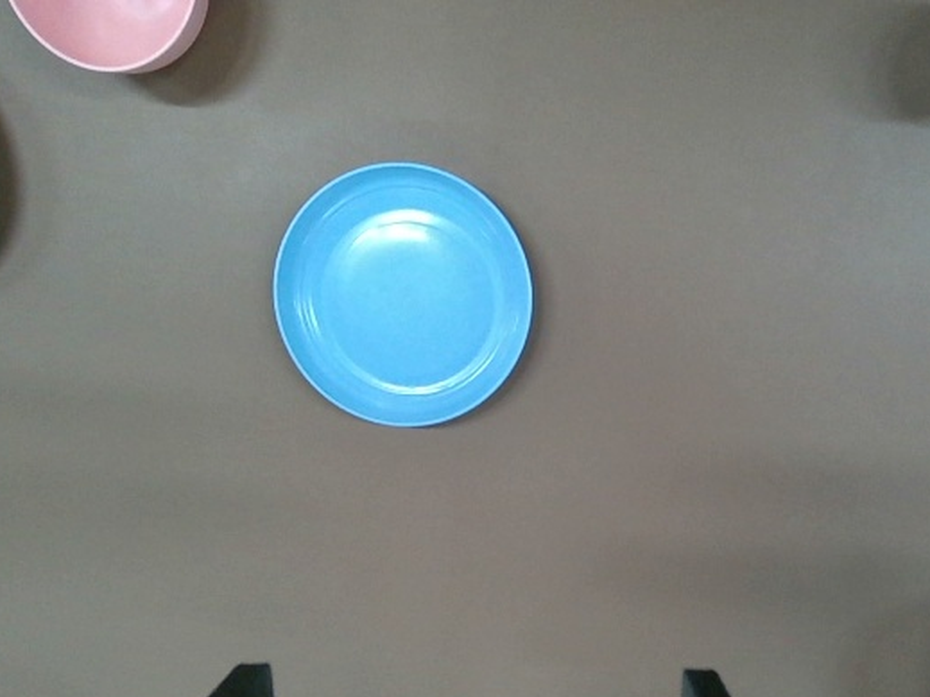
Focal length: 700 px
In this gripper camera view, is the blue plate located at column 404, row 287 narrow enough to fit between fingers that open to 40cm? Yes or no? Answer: yes
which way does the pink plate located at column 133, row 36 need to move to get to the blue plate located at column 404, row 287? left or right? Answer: right
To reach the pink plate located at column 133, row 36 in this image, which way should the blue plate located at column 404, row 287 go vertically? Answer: up
